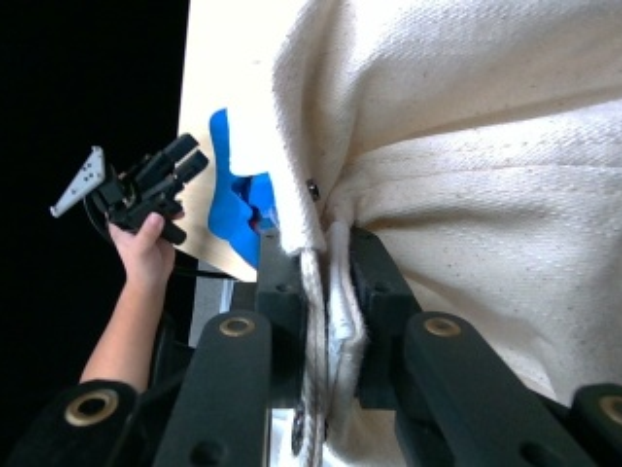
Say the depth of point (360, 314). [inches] About 3.3 inches.
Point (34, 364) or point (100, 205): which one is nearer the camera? Point (100, 205) is the nearer one.
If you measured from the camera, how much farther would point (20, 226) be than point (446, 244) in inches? Just about 36.4 inches.
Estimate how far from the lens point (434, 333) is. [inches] Point (434, 333) sits about 2.9 inches away.
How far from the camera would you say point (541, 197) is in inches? About 5.6 inches.
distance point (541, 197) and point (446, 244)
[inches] 1.3 inches
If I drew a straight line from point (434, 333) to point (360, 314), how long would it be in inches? Around 0.6 inches, point to point.
